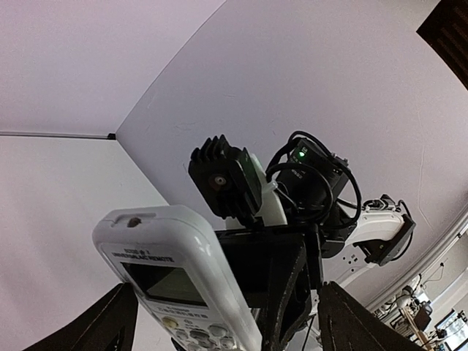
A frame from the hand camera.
**Question:** Please say if the white remote control is on the left or right of the tool.
[A] right
[B] left
**Answer:** B

**Question:** Find the distance between the white remote control and the camera.
[A] 105 mm
[B] 71 mm
**Answer:** B

